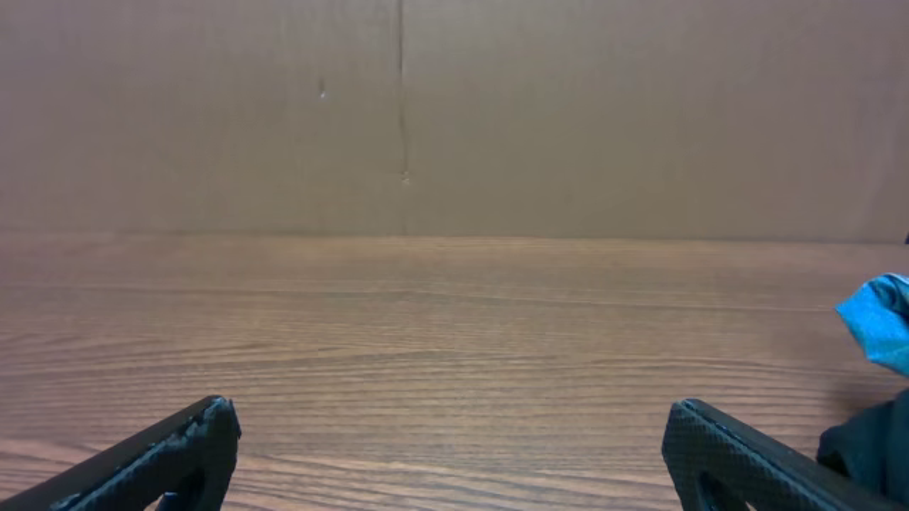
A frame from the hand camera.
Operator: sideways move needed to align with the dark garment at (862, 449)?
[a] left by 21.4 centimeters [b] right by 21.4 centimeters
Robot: [b] right by 21.4 centimeters
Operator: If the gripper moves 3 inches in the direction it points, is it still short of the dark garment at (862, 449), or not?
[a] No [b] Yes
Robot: [b] Yes
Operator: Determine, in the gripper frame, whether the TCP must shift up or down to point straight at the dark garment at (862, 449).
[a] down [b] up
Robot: [a] down
